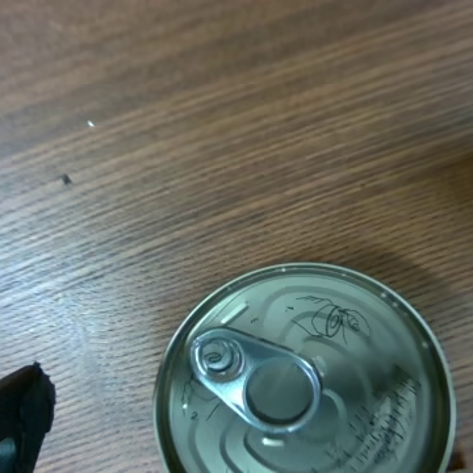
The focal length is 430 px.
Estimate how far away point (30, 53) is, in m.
0.14
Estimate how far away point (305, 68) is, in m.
0.14
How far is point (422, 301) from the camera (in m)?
0.14
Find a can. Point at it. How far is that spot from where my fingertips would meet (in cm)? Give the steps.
Where the fingertips would meet: at (260, 388), depth ≈ 9.5 cm
Can: at (306, 388), depth ≈ 11.0 cm
Forward = object depth - fingertip depth = 11.0 - 9.5 = 1.5 cm
Right of the fingertips ≈ 1.2 cm
Down from the fingertips ≈ 0.5 cm
Straight-line distance = √(forward² + right² + down²) = √(1.5² + 1.2² + 0.5²) = 2.0 cm
